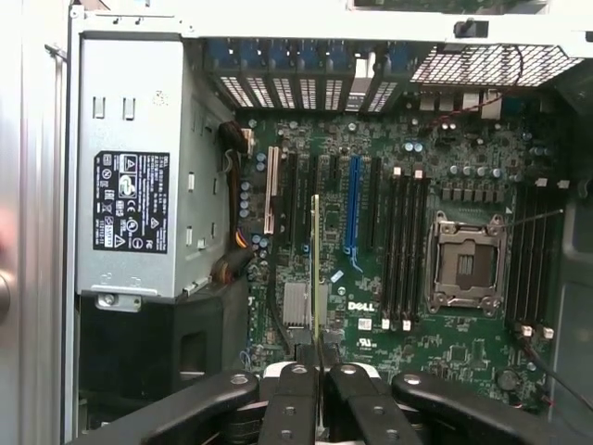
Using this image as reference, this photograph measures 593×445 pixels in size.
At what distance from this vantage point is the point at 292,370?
0.111m

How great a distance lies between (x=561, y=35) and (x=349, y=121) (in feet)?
0.609

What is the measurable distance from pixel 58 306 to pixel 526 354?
19.48 inches

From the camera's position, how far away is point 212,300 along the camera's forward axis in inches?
10.15

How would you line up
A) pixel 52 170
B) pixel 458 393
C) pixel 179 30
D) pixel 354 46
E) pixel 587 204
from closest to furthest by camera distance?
pixel 458 393, pixel 179 30, pixel 354 46, pixel 587 204, pixel 52 170

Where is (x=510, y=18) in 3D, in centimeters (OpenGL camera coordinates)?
(12.4, 12.1, -20.8)

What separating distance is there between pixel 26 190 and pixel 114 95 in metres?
0.259

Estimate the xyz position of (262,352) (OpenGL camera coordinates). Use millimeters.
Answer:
(-34, -132, -382)

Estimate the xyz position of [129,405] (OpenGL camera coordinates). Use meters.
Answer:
(-0.111, -0.119, -0.242)

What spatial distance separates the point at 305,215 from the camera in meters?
0.370

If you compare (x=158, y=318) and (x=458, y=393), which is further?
(x=158, y=318)

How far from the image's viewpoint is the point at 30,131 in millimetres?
400

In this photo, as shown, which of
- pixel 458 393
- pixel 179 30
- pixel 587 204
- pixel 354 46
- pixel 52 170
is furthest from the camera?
pixel 52 170

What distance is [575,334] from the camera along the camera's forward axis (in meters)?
0.333

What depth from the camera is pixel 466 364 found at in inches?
14.51

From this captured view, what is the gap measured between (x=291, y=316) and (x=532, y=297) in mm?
240

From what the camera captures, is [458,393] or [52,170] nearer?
[458,393]

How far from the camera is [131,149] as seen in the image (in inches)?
9.09

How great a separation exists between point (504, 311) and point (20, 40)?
58.6 centimetres

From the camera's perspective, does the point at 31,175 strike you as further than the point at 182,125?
Yes

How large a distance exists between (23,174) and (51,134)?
55 mm

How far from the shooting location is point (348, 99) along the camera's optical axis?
32.1 centimetres

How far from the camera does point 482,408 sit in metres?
0.086
